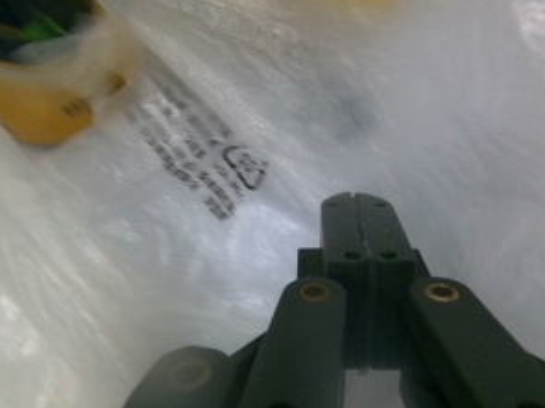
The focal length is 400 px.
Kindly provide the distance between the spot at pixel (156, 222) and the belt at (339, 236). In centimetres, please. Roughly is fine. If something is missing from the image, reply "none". none
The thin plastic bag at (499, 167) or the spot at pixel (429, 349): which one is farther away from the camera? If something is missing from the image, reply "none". the thin plastic bag at (499, 167)
